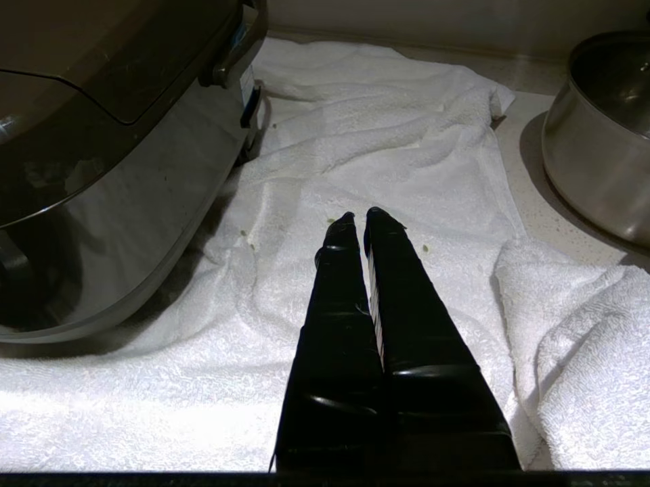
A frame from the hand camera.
> Can you tell how far point (333, 192) is from the camera in inches?
18 inches.
> I want to know how far point (143, 235) is from the camera. (in inches)
12 inches.
> Compare point (572, 141) with point (297, 71): which one is closer to the camera?
Point (572, 141).
> Which object, point (151, 394) or point (25, 34), has more distance to the camera?
Point (151, 394).
> If I drew a straight line from point (333, 192) to point (151, 394), how long would it be in inches?
10 inches.
> dist point (556, 435) to point (143, 235) in inches?
11 inches.
> What's the range from the camera to point (556, 435) in inches?
10 inches.
